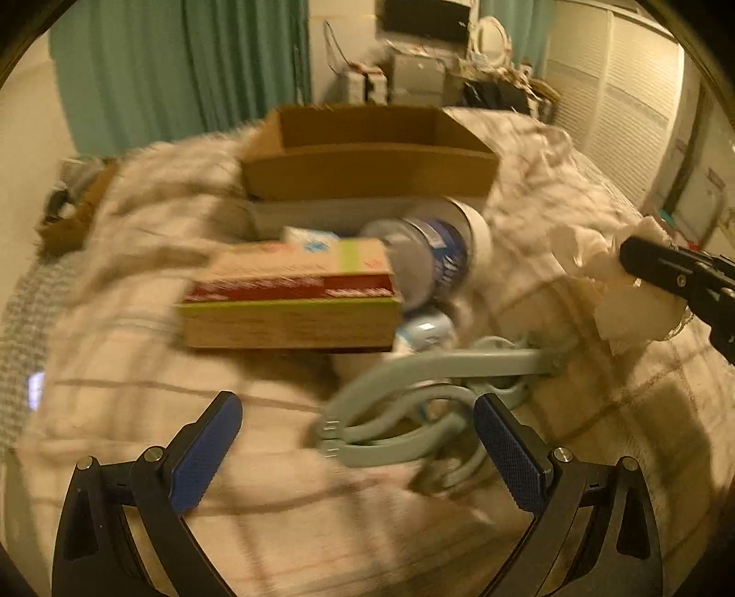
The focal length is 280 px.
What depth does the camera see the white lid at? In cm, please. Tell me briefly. Estimated at 17.8 centimeters.
